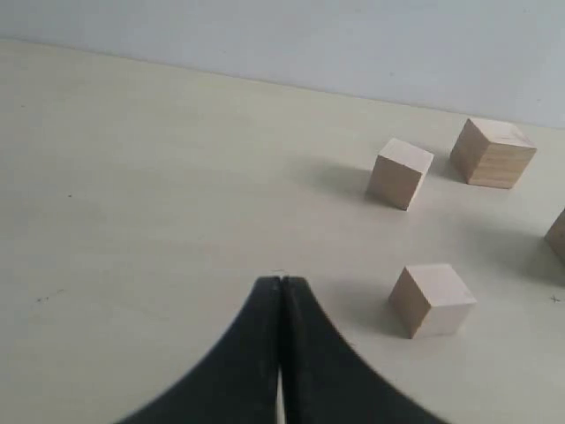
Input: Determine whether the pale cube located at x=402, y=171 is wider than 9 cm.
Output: no
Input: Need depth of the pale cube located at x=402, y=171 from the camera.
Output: 43.7 cm
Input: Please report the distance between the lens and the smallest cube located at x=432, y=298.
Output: 31.0 cm
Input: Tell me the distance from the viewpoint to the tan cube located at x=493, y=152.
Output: 49.9 cm
